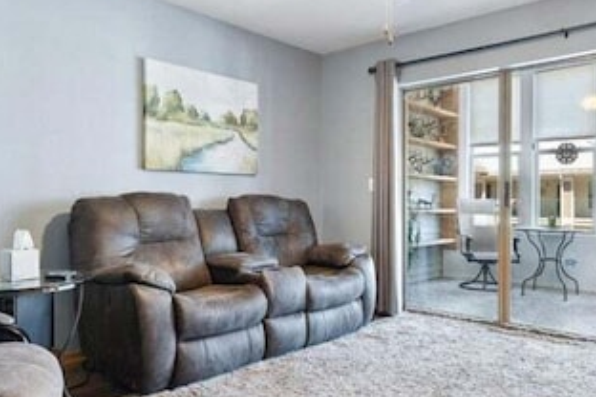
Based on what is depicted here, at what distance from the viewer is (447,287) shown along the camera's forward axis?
16.8 feet

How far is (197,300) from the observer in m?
2.98

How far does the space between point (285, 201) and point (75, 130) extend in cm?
173

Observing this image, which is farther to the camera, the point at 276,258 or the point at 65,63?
the point at 276,258

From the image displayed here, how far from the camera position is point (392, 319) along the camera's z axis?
4.45 m

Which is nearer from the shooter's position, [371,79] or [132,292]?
[132,292]

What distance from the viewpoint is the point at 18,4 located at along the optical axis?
3262 mm

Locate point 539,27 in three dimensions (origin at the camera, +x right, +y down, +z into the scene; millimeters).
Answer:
(1835, -1291, 3898)

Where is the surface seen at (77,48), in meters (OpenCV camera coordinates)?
(-1.43, -0.98, 3.54)

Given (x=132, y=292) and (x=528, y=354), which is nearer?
(x=132, y=292)

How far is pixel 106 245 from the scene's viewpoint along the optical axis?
3.27 meters

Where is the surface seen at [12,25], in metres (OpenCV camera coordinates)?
(-1.69, -1.03, 3.24)

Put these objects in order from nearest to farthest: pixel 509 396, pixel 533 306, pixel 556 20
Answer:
pixel 509 396 → pixel 556 20 → pixel 533 306

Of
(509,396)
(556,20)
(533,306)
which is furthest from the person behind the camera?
(533,306)

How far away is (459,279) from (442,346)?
1.67 meters

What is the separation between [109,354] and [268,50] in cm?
301

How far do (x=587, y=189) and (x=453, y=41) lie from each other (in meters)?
1.83

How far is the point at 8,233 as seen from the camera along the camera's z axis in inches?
128

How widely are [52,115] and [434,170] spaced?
329 cm

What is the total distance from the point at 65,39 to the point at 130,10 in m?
0.55

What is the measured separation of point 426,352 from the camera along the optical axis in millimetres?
3462

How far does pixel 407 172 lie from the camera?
16.1ft

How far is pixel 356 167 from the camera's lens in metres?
5.06
